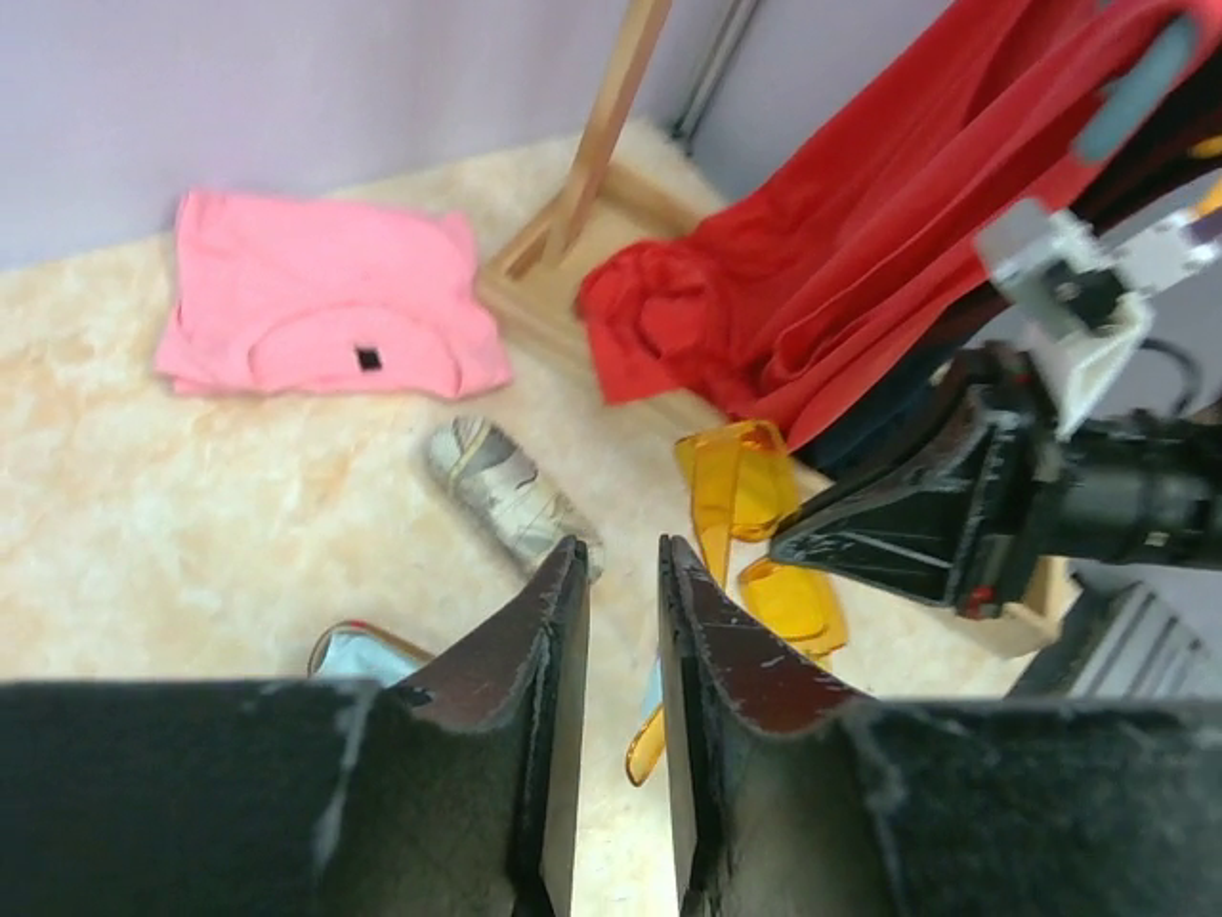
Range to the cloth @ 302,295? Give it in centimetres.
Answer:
57.4 centimetres.
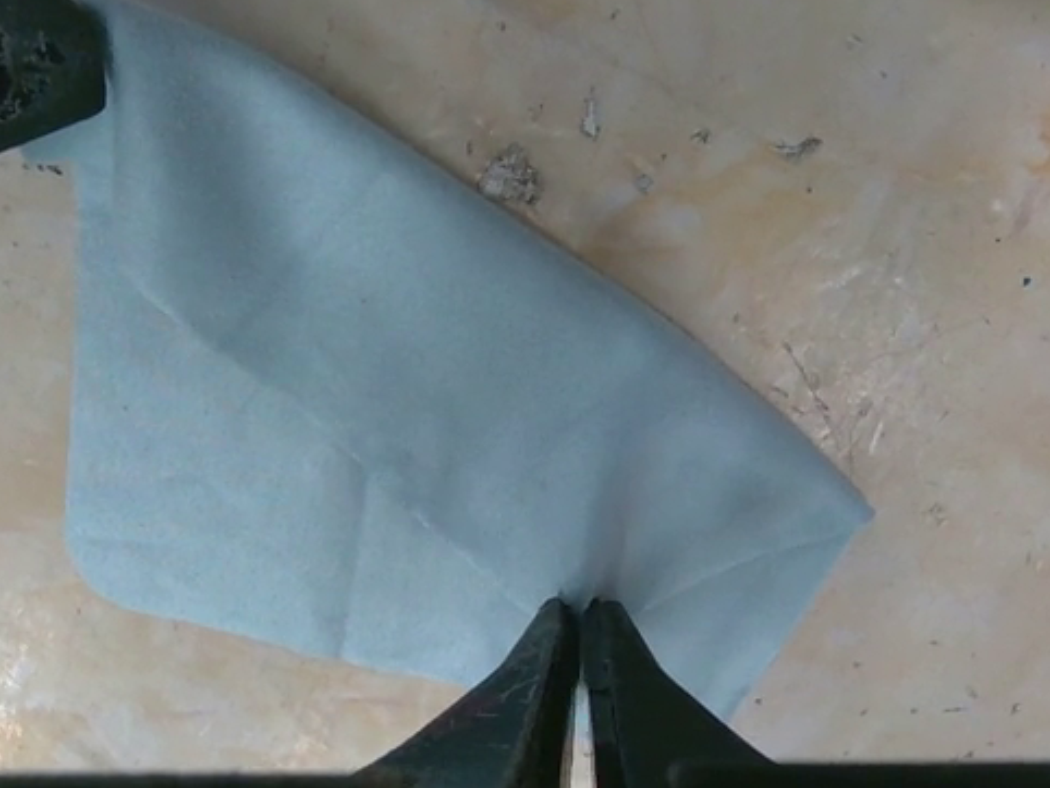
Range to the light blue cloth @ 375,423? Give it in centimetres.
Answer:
13.9 centimetres.
